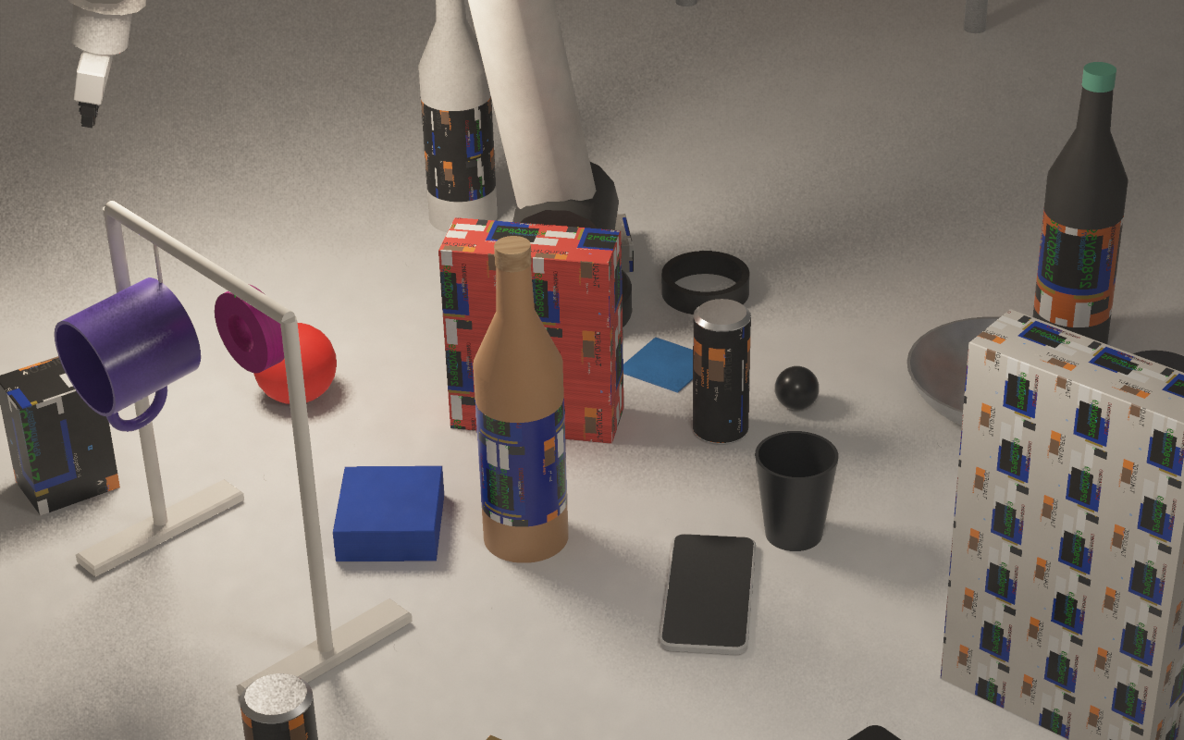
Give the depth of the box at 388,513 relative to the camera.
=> 1.97 m
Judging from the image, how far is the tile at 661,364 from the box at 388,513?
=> 0.38 m
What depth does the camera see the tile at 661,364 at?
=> 2.22 m
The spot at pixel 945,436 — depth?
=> 2.11 m
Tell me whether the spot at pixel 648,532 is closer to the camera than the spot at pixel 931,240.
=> yes
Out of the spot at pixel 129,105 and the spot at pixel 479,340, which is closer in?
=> the spot at pixel 479,340
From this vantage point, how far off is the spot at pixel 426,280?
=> 2.37 m
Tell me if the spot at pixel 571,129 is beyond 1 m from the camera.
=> yes
